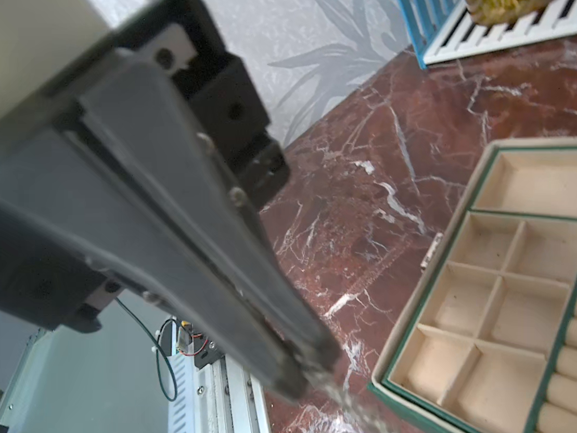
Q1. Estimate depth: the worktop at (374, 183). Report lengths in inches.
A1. Approx. 18.2 in

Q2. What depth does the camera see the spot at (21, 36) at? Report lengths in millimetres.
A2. Approx. 103 mm

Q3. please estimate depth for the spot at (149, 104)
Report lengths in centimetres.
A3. Approx. 8.9 cm

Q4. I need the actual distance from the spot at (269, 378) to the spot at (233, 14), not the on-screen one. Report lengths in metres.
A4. Approx. 0.688 m

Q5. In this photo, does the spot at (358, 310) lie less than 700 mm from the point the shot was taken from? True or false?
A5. True

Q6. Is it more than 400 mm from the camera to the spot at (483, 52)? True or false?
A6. True

